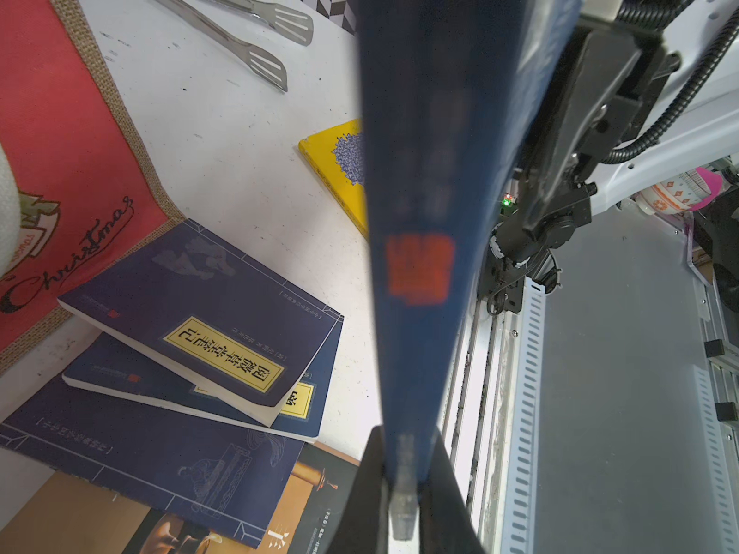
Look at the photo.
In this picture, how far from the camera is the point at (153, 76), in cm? Depth: 38.4 centimetres.
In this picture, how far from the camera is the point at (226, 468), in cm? Depth: 24.0 centimetres.
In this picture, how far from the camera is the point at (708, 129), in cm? Depth: 27.1 centimetres.
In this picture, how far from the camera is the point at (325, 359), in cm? Depth: 31.9 centimetres.
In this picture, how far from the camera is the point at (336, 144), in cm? Depth: 44.0 centimetres.
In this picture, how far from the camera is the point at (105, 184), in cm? Depth: 23.5 centimetres.
